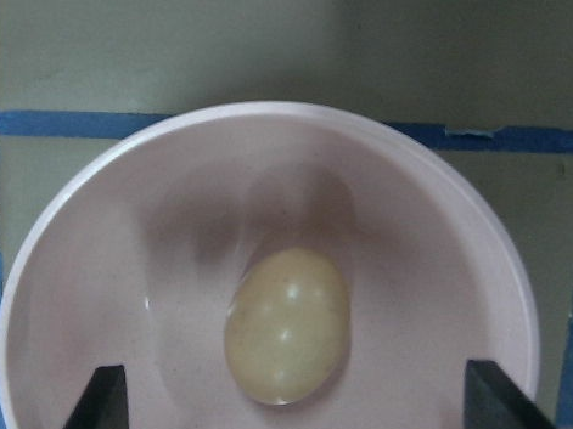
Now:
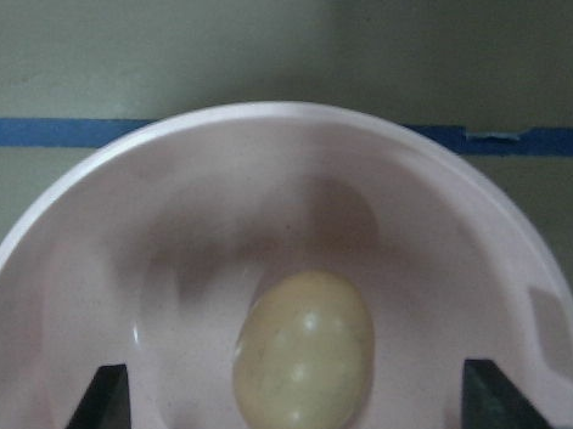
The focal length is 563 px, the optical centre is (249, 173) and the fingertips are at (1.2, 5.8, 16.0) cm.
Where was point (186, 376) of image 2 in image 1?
[187, 339]
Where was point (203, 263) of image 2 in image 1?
[206, 241]
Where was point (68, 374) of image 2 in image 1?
[87, 339]
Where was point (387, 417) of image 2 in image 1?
[365, 380]
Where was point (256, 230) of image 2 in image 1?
[252, 213]
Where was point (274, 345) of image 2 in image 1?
[260, 312]
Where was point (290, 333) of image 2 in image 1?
[275, 302]
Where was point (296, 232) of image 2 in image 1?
[287, 215]
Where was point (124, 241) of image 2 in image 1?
[138, 222]
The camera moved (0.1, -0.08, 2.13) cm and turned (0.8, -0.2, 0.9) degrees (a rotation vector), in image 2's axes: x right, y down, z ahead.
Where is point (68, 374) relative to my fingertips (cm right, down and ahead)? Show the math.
In image 1: (87, 339)
Lens distortion: small
Without the rotation = (87, 339) rotated by (-0.8, 0.2, -0.9) degrees = (91, 350)
Shift in y = 350 - 374 = -24 px
Pixels from centre = 350 - 173 = 177 px
Depth = (focal length * move down - pixels from centre * move ahead) / shift = (563 * (-0.08) - 177 * 2.13) / (-24) = (-45.04 - 377.01) / (-24) = -422.05 / (-24) = 17.6 cm
Right of the camera = (x - centre x) * depth / focal length = (68 - 249) * 17.6 / 563 = -5.7 cm
Down from the camera = (y - centre y) * depth / focal length = (374 - 173) * 17.6 / 563 = 6.3 cm
From the fingertips = (right, down, depth) - fingertips = (-5.7, 6.3, 17.6) - (1.2, 5.8, 16.0) = (-6.9, 0.5, 1.6) cm
Between the fingers? no
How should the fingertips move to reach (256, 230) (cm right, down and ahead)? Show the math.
In image 1: (252, 213)
Lens distortion: small
Without the rotation = (252, 213) rotated by (-0.8, 0.2, -0.9) degrees = (255, 221)
Shift in y = 221 - 230 = -9 px, too small to triangulate
Depth ~ 19.1 cm
Right of the camera = (x - centre x) * depth / focal length = (256 - 249) * 19.1 / 563 = 0.2 cm
Down from the camera = (y - centre y) * depth / focal length = (230 - 173) * 19.1 / 563 = 1.9 cm
From the fingertips = (right, down, depth) - fingertips = (0.2, 1.9, 19.1) - (1.2, 5.8, 16.0) = (-1.0, -3.9, 3.1) cm
Between the fingers? no
